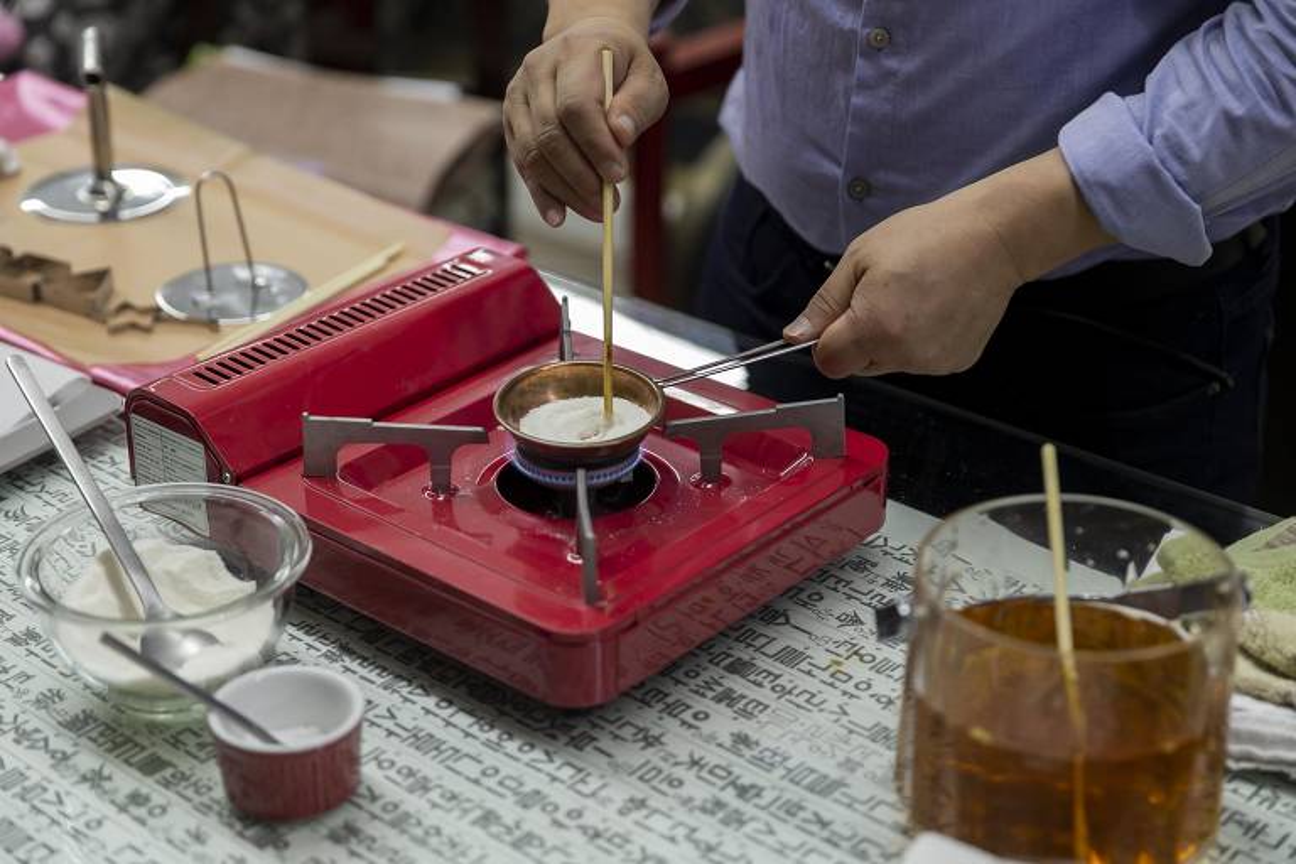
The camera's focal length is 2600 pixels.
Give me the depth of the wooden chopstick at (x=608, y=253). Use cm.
About 140.2 centimeters
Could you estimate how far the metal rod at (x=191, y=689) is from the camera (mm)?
About 1214 millimeters
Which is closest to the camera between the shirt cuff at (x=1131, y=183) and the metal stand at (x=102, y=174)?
The shirt cuff
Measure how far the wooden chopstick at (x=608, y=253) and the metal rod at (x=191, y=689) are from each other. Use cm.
About 34.4 centimeters
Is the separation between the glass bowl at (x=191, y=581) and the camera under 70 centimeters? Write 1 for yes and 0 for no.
0
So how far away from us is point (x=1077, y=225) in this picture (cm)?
About 138.8 centimeters
